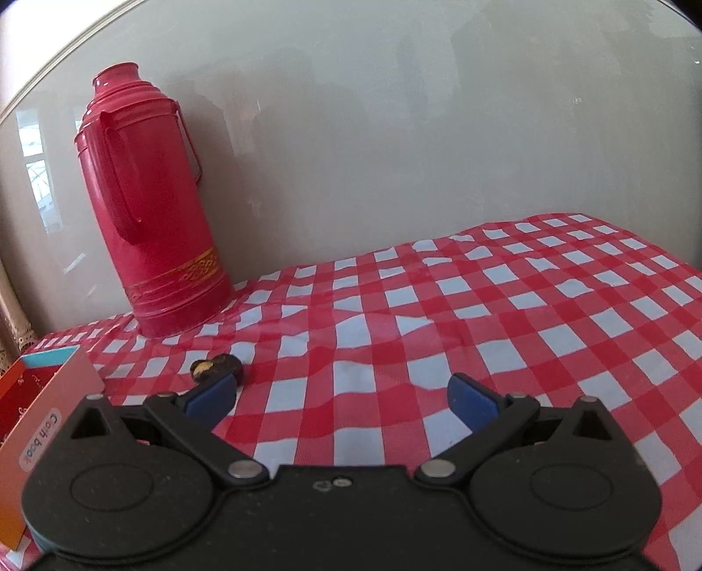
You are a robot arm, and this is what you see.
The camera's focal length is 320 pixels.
For the log: distance between the surface at (225, 228) and the surface at (428, 273)?
Options: 61.7cm | 31.1cm
Answer:
31.1cm
Report the depth value at the surface at (231, 323).
Options: 74.7cm | 154.8cm | 36.1cm
Answer:
36.1cm
How far would I have to move to get from the surface at (231, 323) to the surface at (492, 79) in a straight line?
Options: 50.5cm | 99.1cm
Answer:
50.5cm
Looking at this photo, what's the depth of the surface at (428, 273)?
Options: 36.4cm | 51.2cm
Answer:
36.4cm
